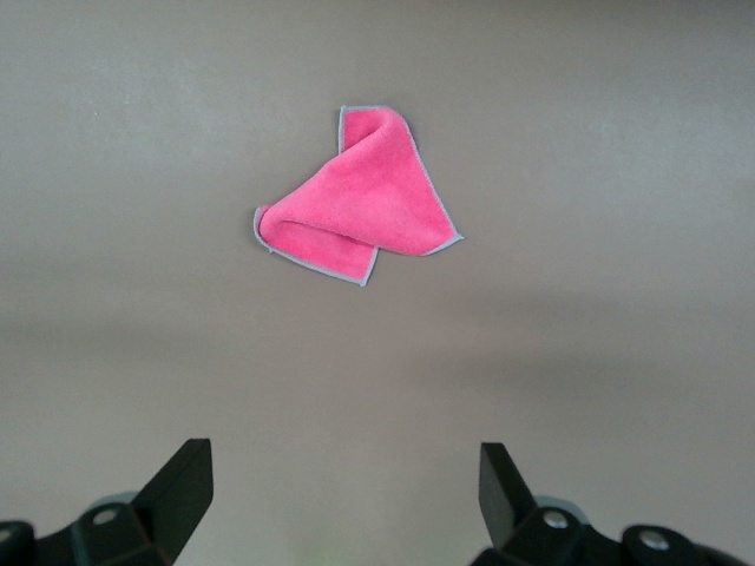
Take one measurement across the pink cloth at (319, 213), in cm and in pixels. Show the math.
Actual span: about 21.1 cm
Opposite edges: (261, 242), (421, 164)
Span in the image = sqrt((421 - 261)^2 + (242 - 164)^2) = 178 px
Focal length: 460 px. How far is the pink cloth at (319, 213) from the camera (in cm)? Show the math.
Depth = focal length * actual span / span in the image = 460 * 21.1 / 178 = 54.5 cm
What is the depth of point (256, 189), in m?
0.54
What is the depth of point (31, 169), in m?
0.53
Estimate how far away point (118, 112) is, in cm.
52.1
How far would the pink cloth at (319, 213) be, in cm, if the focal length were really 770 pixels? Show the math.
Depth = focal length * actual span / span in the image = 770 * 21.1 / 178 = 91.3 cm
